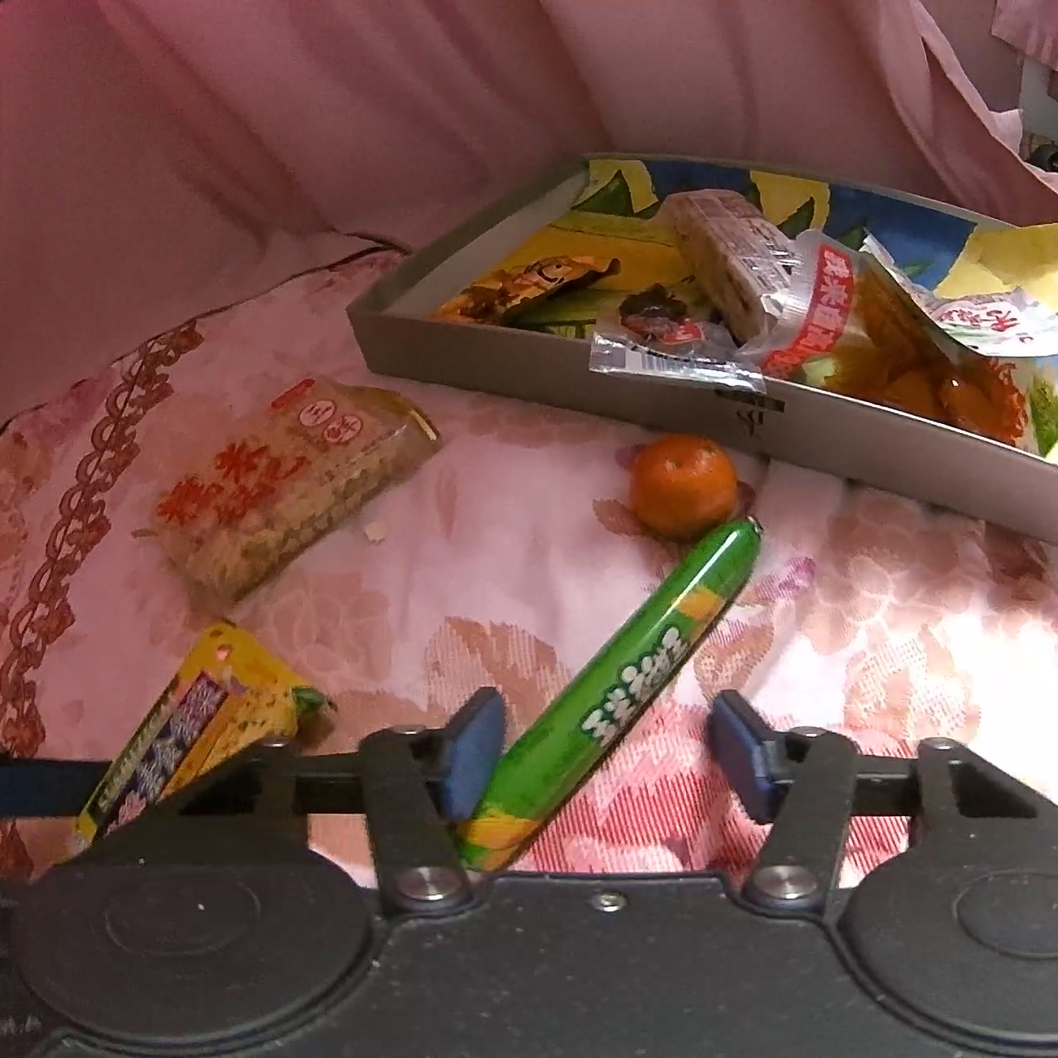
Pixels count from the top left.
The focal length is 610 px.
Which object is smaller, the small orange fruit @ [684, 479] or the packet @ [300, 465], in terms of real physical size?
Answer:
the small orange fruit
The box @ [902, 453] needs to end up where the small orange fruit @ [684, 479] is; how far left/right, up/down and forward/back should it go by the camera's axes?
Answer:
left by 2.9 inches, down by 0.4 inches, forward by 0.1 inches
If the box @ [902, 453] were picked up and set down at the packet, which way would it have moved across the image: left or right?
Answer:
left
